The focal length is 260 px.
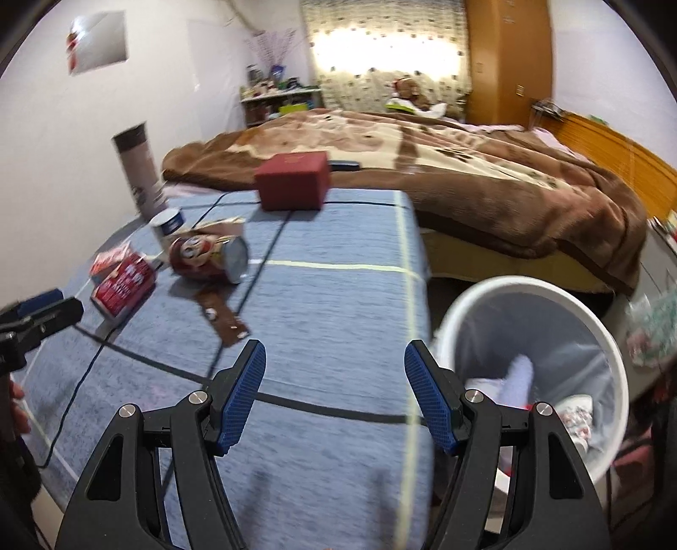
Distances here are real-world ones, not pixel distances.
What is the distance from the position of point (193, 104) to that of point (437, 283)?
187.7 cm

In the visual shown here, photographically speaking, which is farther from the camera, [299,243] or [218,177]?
[218,177]

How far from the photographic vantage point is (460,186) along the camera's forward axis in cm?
53.1

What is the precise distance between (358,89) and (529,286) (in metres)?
2.528

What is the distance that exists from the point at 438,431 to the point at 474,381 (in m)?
0.234

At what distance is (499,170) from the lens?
26.25 inches

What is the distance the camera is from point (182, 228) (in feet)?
0.990

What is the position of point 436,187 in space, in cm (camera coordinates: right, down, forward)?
(23.8, -21.6, 53.7)

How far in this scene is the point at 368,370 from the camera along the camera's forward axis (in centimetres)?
18.5

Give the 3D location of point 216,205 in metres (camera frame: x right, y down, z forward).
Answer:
(-0.206, -0.136, 0.421)

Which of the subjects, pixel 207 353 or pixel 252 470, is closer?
pixel 252 470

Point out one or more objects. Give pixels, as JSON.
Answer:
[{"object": "bin", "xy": [593, 322]}]

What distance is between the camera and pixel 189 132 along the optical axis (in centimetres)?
136.6

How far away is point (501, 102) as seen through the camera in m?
1.232

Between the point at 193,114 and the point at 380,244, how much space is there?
1.842 m

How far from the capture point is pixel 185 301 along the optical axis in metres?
0.251

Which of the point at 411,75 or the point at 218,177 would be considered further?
the point at 411,75

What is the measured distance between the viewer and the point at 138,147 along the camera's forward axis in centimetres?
32.9
